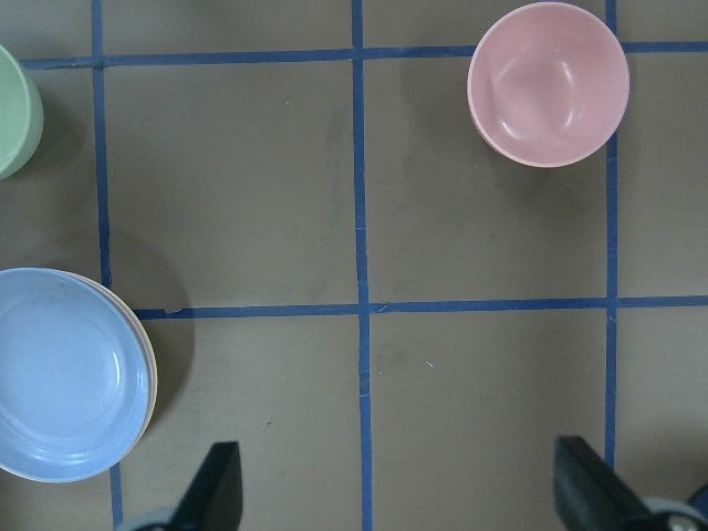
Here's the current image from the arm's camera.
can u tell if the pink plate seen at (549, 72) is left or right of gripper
Right
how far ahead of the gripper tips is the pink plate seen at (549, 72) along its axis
12.9 inches
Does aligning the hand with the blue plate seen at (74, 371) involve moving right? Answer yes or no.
No
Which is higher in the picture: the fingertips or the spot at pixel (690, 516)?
The fingertips
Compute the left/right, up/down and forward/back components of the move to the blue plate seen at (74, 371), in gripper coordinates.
Left: 11.2 inches; down: 2.9 inches; forward: 12.8 inches
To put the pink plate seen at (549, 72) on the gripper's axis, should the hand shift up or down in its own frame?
Up
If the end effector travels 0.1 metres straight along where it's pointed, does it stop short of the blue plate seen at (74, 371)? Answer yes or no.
Yes
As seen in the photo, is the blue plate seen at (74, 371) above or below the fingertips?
Above
